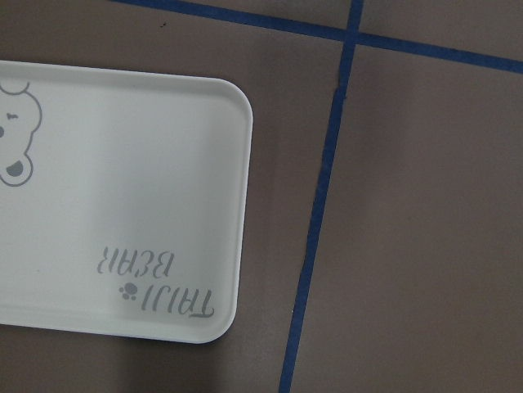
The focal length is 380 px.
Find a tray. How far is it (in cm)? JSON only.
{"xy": [124, 164], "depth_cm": 32.8}
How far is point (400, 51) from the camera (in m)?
0.32
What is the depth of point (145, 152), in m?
0.33
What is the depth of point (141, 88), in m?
0.32
